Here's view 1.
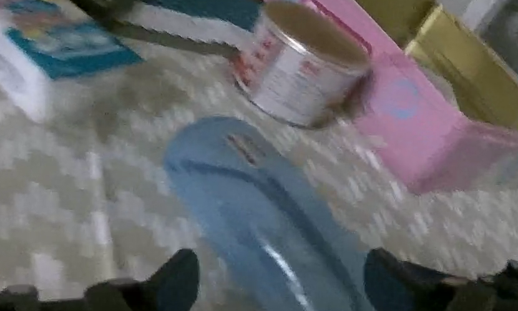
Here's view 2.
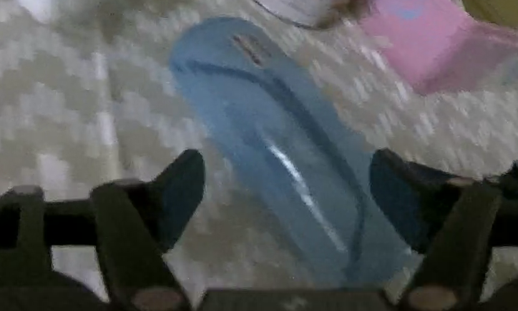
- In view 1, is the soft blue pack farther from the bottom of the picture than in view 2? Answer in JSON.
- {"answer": "no"}
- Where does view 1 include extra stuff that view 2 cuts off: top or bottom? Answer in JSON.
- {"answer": "top"}
